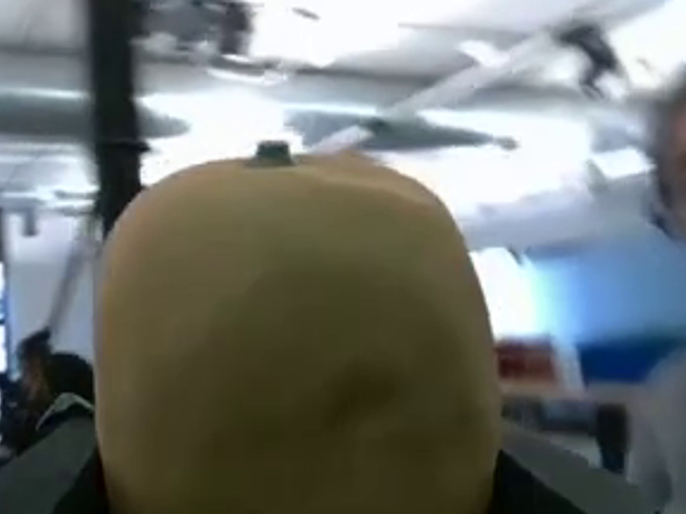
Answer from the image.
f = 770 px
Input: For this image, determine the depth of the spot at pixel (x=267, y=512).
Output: 0.3 feet.
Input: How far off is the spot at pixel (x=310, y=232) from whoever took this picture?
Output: 0.3 feet.
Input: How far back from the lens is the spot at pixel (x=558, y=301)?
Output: 15.4 feet.
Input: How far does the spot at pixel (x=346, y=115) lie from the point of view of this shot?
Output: 15.1 feet.
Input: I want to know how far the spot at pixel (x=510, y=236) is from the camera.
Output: 16.5 feet.
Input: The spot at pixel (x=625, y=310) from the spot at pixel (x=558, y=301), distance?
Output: 1.2 feet.
